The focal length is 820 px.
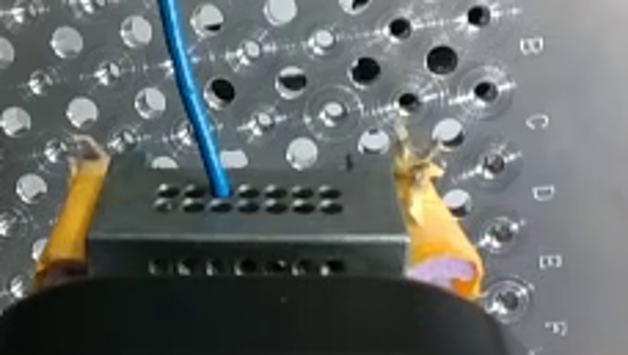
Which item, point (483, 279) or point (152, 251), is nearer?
point (152, 251)

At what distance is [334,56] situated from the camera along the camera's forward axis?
0.732 ft

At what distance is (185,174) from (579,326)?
15.7cm

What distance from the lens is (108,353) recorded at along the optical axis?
0.079m

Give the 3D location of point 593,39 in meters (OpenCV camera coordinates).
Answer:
(0.072, -0.036, 0.220)

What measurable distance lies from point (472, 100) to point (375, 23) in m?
0.033

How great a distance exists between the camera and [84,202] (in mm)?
122

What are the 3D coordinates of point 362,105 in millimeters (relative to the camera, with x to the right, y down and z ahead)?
(13, -20, 227)

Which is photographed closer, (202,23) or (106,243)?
(106,243)

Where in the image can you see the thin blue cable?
(166, 9)

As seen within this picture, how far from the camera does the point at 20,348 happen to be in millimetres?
80

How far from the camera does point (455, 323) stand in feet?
0.286

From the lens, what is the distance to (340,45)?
222 millimetres

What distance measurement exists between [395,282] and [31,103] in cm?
16.7

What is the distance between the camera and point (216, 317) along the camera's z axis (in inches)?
3.35

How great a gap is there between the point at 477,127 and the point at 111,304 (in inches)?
6.22

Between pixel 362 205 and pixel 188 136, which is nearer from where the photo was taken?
pixel 362 205

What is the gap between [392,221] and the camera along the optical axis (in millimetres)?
114
